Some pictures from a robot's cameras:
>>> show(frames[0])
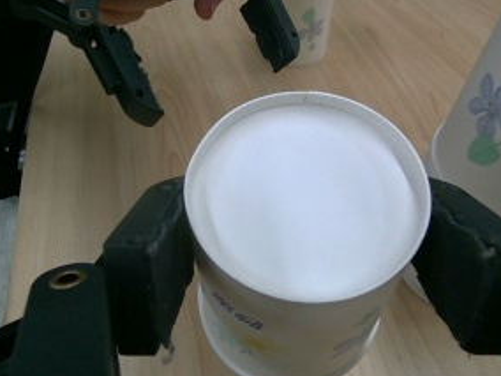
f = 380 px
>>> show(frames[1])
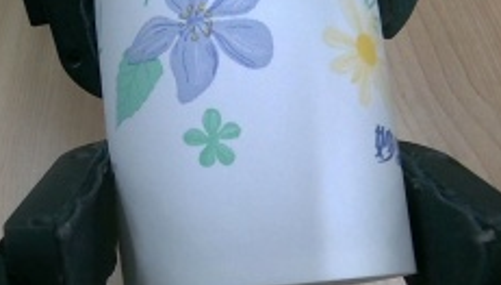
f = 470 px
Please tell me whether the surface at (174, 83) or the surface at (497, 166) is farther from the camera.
The surface at (497, 166).
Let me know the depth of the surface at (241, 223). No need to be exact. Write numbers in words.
Seven centimetres.
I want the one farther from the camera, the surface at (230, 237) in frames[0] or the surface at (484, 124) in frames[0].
The surface at (484, 124) in frames[0].
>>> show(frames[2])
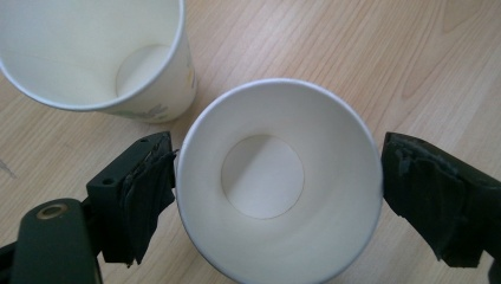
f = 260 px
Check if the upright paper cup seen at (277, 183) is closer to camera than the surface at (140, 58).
Yes.
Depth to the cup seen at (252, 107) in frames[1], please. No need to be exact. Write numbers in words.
Seven centimetres.
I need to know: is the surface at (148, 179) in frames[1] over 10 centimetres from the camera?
No.
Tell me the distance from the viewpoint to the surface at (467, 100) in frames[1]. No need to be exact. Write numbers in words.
Twenty-two centimetres.
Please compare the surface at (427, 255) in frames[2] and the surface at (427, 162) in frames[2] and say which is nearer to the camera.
The surface at (427, 162) in frames[2].
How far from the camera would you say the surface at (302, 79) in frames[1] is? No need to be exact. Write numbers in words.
Seven centimetres.
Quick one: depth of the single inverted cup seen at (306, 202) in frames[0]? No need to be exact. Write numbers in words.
Nine centimetres.
